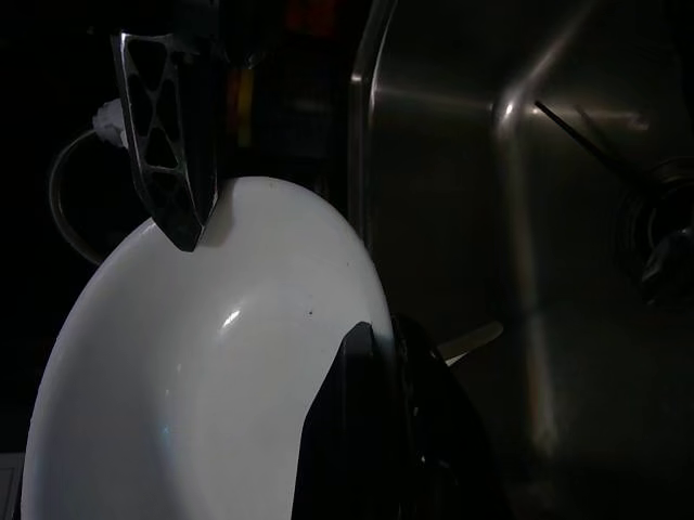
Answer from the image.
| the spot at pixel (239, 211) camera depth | 5.5 in |
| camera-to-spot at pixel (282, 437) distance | 5.4 in |
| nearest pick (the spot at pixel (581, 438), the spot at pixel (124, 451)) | the spot at pixel (124, 451) |
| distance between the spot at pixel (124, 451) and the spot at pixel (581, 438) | 14.8 in |
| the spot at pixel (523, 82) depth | 18.9 in |
